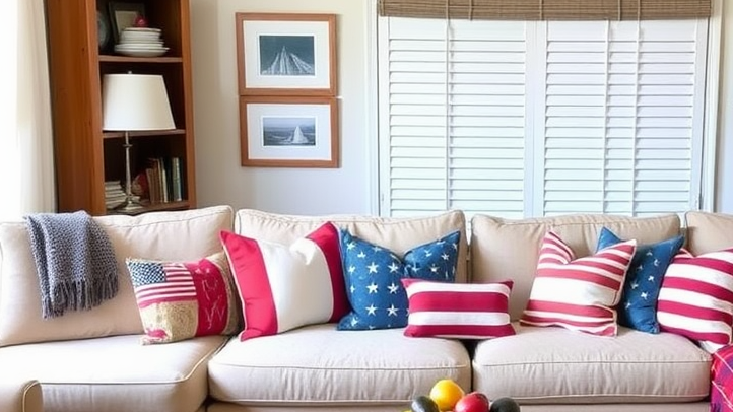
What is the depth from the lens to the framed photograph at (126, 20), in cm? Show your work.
Edge pixels: (115, 0), (115, 47)
Physical span parallel to the image plane ≈ 22.0 cm
Span in the image = 47 - 0 = 47 px
Focal length ≈ 1080 px
Depth = focal length × physical span / span in the image = 1080 × 22.0 / 47 = 505.5 cm
